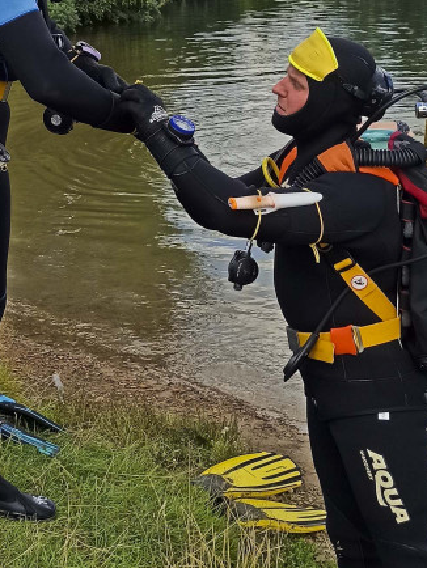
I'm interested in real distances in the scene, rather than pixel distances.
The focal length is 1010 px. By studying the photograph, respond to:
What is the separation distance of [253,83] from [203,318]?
10.4 meters

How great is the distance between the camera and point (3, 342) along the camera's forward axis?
6.69 meters

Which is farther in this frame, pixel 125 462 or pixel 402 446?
pixel 125 462

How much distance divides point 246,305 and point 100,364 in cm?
155

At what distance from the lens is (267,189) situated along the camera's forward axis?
270 cm

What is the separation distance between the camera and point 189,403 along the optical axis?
5800mm

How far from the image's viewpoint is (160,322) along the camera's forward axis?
23.5 feet

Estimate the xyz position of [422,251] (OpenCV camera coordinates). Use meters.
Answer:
(0.56, -0.09, 2.73)

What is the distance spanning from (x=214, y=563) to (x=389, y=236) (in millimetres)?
1325

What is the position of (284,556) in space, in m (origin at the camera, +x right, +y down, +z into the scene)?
(0.26, 1.01, 3.81)

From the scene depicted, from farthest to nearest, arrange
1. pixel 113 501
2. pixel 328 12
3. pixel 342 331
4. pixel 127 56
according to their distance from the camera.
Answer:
pixel 328 12 > pixel 127 56 > pixel 113 501 > pixel 342 331

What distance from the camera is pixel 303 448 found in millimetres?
5279

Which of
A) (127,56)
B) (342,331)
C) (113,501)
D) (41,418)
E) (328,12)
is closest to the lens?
(342,331)

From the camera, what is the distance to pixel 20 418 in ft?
15.2

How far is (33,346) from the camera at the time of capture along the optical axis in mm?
6670

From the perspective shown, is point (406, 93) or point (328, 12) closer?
point (406, 93)

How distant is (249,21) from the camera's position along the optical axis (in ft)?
88.4

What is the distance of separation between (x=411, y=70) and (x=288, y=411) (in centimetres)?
1267

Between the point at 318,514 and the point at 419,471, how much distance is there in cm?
155

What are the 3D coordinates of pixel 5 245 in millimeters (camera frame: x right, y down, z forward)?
(-715, -133, 3435)

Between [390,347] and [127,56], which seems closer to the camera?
[390,347]

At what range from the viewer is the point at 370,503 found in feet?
9.35

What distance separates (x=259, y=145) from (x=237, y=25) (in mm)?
14724
